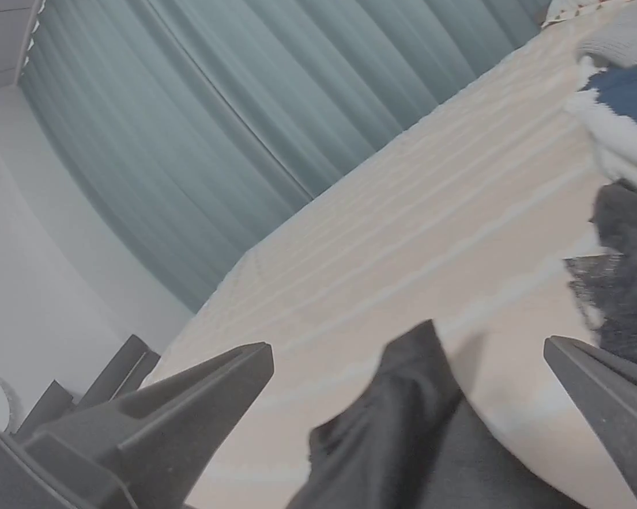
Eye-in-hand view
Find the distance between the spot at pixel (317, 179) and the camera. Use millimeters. 1503 millimeters
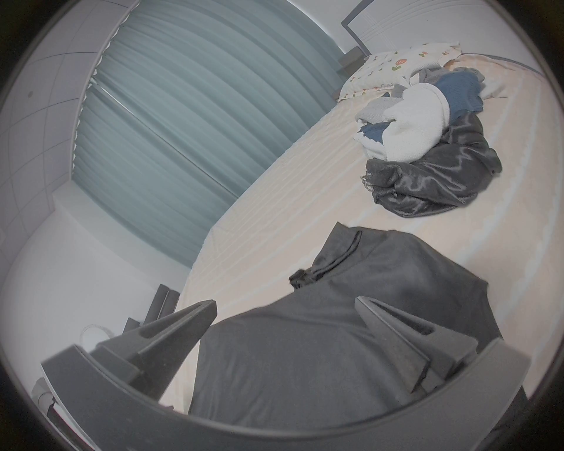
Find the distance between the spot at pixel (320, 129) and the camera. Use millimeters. 741 millimeters
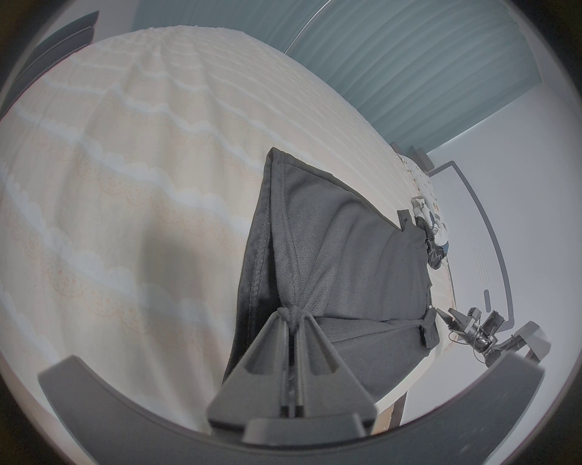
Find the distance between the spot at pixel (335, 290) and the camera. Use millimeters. 153 millimeters
